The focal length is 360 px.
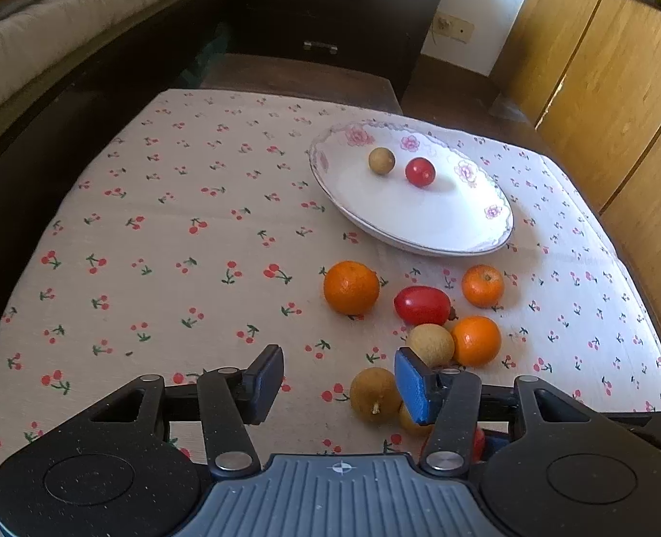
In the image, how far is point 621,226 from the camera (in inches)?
26.32

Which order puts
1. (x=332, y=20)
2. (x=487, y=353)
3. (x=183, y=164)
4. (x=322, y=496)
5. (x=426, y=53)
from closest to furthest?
(x=322, y=496), (x=487, y=353), (x=183, y=164), (x=332, y=20), (x=426, y=53)

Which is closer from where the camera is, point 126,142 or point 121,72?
point 126,142

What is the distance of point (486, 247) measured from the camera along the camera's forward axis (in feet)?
0.844

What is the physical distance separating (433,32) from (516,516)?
59.31 inches

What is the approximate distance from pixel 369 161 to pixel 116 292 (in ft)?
0.780

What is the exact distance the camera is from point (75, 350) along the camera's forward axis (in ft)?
0.539

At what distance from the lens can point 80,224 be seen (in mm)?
218

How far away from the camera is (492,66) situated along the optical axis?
48.72 inches

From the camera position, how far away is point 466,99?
1.303 metres

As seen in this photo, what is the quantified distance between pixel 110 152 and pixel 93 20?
15.8 centimetres

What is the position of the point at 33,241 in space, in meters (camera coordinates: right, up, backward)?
(-0.233, 0.022, -0.209)

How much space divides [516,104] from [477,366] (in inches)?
49.63

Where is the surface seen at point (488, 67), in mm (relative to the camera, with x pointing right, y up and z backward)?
(663, 859, -1246)

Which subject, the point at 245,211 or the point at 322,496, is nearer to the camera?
the point at 322,496

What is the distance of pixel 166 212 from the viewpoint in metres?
0.246

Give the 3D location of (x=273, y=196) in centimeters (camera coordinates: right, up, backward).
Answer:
(-4.7, 5.9, -28.8)

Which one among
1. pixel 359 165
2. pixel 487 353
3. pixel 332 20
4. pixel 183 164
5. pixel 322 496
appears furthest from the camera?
pixel 332 20

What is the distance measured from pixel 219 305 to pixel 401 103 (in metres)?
1.084

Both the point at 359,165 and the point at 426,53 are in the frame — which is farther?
the point at 426,53

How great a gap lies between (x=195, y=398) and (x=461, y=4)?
1518mm

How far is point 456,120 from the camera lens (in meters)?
1.127

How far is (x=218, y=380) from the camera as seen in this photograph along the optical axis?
9.8cm
